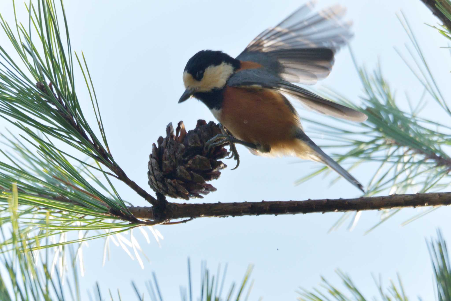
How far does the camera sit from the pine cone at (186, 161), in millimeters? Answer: It's 329 millimeters away.
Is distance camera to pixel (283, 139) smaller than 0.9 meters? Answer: yes
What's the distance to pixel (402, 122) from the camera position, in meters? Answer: Maybe 0.368 meters.
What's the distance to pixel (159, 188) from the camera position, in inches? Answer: Close to 12.5 inches.
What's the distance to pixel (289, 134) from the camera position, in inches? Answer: That's 17.1 inches.
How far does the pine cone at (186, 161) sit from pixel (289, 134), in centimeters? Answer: Around 12.5 centimeters, point to point.
